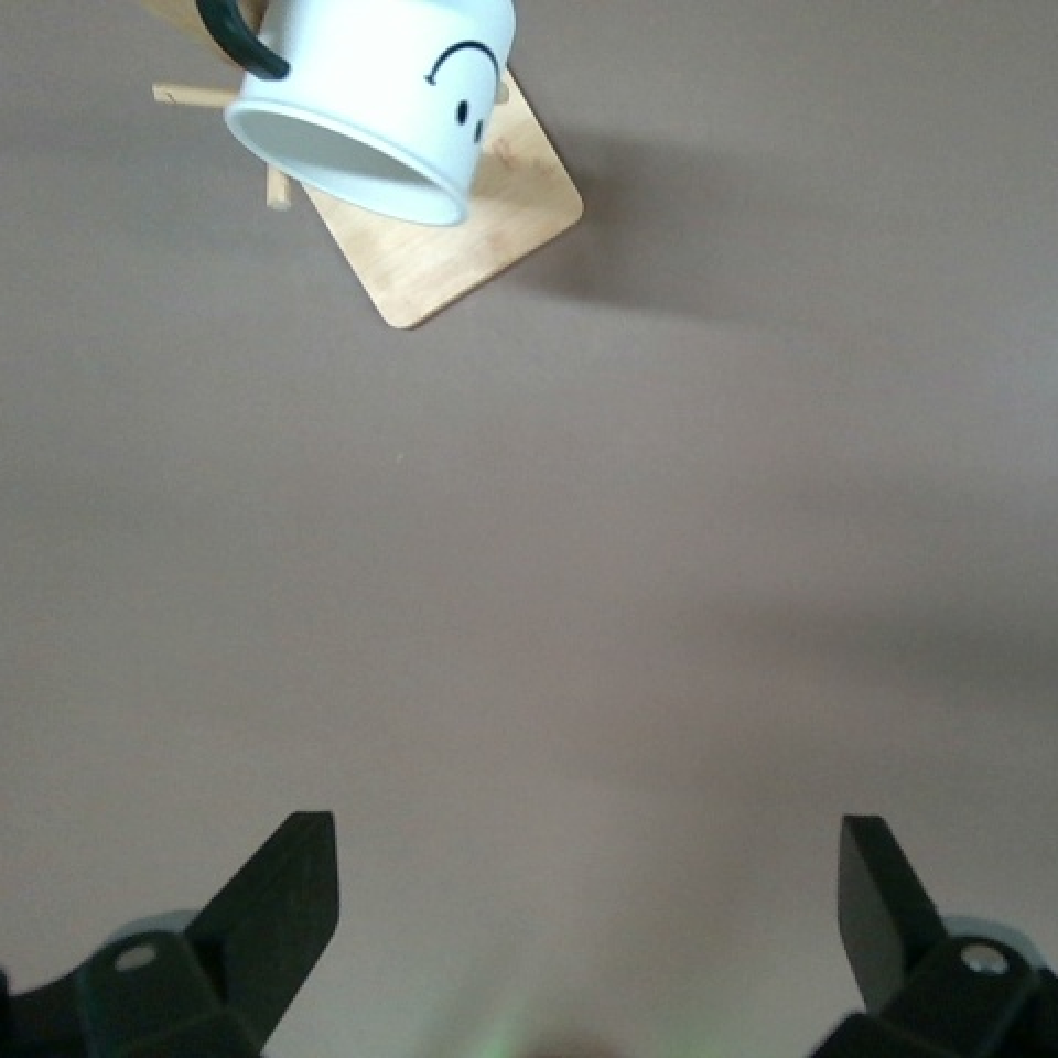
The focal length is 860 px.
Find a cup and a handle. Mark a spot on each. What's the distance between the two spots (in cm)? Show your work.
Cup: pixel (366, 98), depth ≈ 29.5 cm
Handle: pixel (265, 67), depth ≈ 28.7 cm
Gap in the image plane ≈ 3.3 cm
Depth gap = 29.5 − 28.7 = 0.8 cm
Total distance = √(gap in the image plane² + depth gap²) = √(3.3² + 0.8²) = 3.4 cm
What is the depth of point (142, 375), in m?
0.62
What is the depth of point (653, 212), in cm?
58.0
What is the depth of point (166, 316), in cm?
61.3
